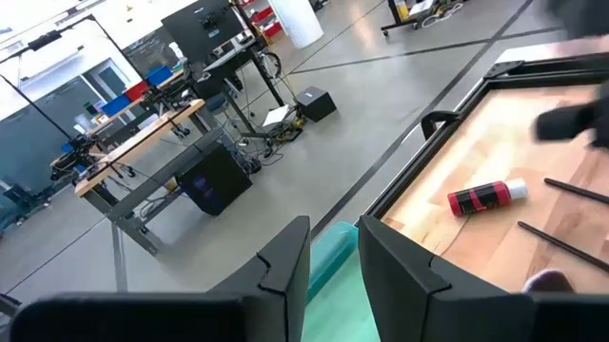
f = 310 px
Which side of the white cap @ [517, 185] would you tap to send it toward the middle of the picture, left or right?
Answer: right
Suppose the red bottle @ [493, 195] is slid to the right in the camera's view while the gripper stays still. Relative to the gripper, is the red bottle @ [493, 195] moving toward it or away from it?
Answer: away from it
